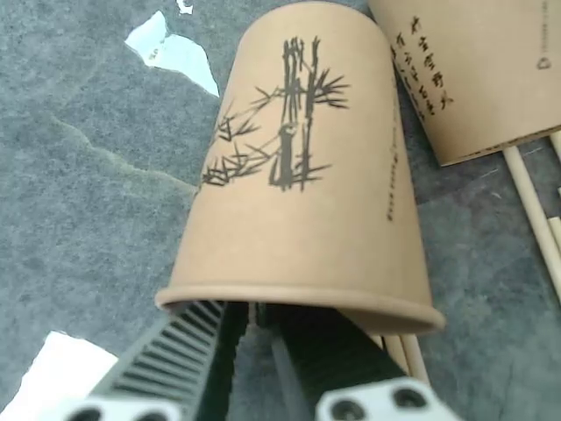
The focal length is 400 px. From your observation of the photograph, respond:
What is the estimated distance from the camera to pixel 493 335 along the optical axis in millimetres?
145

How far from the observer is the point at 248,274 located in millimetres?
83

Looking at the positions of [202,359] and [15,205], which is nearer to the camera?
[202,359]

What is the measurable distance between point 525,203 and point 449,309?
4.9cm

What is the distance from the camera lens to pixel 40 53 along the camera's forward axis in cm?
15.6

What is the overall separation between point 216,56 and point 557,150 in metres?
0.137

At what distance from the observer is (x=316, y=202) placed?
8.9 centimetres

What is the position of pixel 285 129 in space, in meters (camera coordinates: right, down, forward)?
(0.004, -0.019, 0.099)

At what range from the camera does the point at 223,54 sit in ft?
0.536

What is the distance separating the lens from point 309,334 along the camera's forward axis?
9.1 centimetres

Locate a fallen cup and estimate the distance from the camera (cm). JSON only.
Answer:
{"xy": [298, 175], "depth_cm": 9.2}

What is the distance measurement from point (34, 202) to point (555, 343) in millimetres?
200

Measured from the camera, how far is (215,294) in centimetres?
8.3

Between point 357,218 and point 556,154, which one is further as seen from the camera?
point 556,154

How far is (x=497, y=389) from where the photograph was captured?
145mm

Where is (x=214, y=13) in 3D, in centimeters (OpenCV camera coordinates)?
(-2.3, -8.1, 16.6)

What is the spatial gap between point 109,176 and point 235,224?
79 mm
